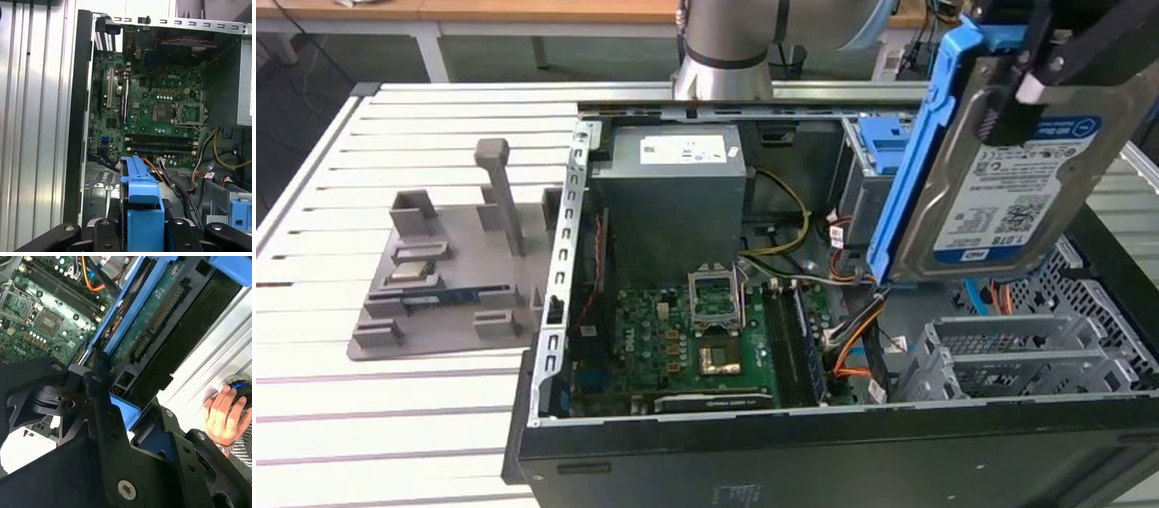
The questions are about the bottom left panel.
Which of these two is further from the camera: the disk at column 165, row 316, the round black button at column 240, row 391?
The round black button

The round black button at column 240, row 391 to the disk at column 165, row 316, how far in centimetres?
44.6cm

What's the z-distance of the spot at column 240, row 308 from the camera in centimetres?
46.4cm

What depth does the camera see the spot at column 89, row 369 at in centimetres?
13.1cm

Quick one: depth of the spot at column 117, row 433 in centimetres?
8.6cm

How far does the spot at column 229, row 436 lie from the point of view of this shot in centimetres?
53.6cm

